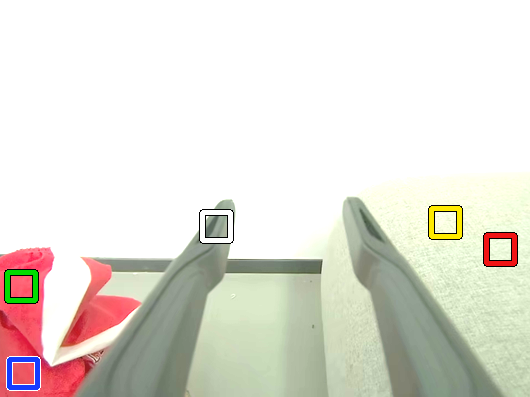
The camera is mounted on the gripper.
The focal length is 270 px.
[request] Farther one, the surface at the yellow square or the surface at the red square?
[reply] the surface at the yellow square
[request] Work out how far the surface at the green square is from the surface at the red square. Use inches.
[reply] 15.5 inches
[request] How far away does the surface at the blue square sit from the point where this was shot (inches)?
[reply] 9.3 inches
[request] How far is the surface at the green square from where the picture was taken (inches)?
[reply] 9.1 inches
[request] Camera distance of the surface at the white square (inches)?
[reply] 3.7 inches
